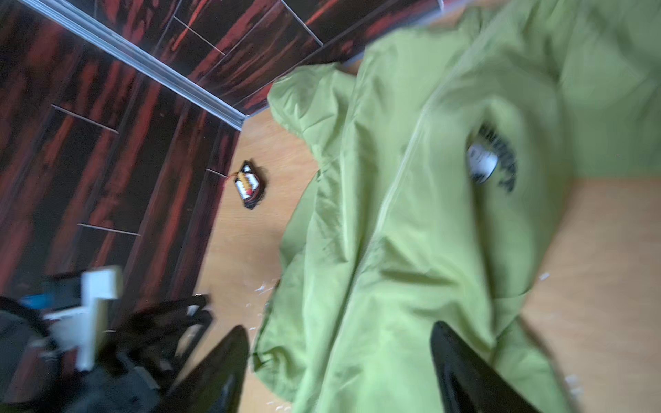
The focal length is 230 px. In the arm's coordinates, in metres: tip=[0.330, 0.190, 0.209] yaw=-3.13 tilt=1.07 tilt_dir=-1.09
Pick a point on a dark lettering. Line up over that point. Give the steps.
Dark lettering: at (510, 169)
Spot straight below the gripper: (461, 323)
Error right in the picture ≈ 0.077 m
Error up in the picture ≈ 0.110 m
Picture right, in the arm's axes = (cos(yaw), sin(yaw)) = (cos(-3.13), sin(-3.13)) = (-1.000, -0.012)
Picture up, in the arm's axes = (-sin(yaw), cos(yaw)) = (0.012, -1.000)
Move = error right * picture right + error up * picture up = 0.077 * (-1.000, -0.012) + 0.110 * (0.012, -1.000) = (-0.076, -0.111) m
New position = tip + move = (0.330, 0.190) + (-0.076, -0.111) = (0.254, 0.079) m
Length of the move = sqrt((-0.076)^2 + (-0.111)^2) = 0.135 m
Lined up before moving (within 0.02 m)? 0.135 >= 0.02, so no
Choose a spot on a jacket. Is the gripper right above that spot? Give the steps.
Jacket: at (411, 214)
Spot straight below the gripper: (461, 323)
Error right in the picture ≈ -0.017 m
Error up in the picture ≈ 0.102 m
Picture right, in the arm's axes = (cos(yaw), sin(yaw)) = (cos(-3.13), sin(-3.13)) = (-1.000, -0.012)
Picture up, in the arm's axes = (-sin(yaw), cos(yaw)) = (0.012, -1.000)
Move = error right * picture right + error up * picture up = -0.017 * (-1.000, -0.012) + 0.102 * (0.012, -1.000) = (0.018, -0.102) m
New position = tip + move = (0.330, 0.190) + (0.018, -0.102) = (0.348, 0.088) m
Length of the move = sqrt(0.018^2 + (-0.102)^2) = 0.104 m
Lined up (within 0.02 m)? 0.104 >= 0.02, so no
